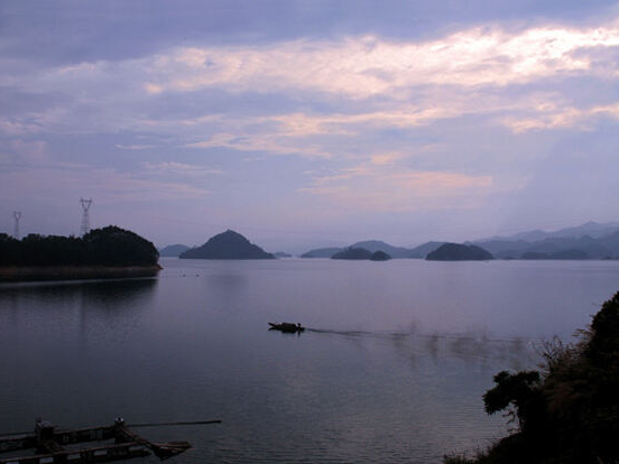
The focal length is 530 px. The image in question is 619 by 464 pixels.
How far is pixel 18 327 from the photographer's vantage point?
50.6m

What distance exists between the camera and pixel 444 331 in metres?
52.7

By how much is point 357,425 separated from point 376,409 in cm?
248

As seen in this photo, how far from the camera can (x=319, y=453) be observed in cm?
2050

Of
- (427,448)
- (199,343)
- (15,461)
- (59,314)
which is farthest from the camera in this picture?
(59,314)

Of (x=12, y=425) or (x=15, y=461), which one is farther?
(x=12, y=425)

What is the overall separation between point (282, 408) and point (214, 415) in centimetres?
325

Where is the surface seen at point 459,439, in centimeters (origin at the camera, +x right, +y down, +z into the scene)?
(621, 863, 2207)

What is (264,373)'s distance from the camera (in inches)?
1305

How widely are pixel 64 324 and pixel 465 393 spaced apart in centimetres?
4145

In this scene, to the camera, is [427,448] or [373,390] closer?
[427,448]

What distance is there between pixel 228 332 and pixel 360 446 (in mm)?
31590

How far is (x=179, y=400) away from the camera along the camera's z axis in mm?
26735

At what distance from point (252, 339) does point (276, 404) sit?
70.2ft

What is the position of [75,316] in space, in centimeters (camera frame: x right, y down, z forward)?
(-2625, 952, 5957)

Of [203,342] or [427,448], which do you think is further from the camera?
[203,342]

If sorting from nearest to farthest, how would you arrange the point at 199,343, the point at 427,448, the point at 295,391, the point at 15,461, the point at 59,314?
the point at 15,461 < the point at 427,448 < the point at 295,391 < the point at 199,343 < the point at 59,314

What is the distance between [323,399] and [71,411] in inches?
476

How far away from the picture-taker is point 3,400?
2612cm

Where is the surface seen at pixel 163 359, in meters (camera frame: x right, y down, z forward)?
(-10.26, 8.93, 37.23)

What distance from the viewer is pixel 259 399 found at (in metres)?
27.1

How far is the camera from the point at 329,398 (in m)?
27.5

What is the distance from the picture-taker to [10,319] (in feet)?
182
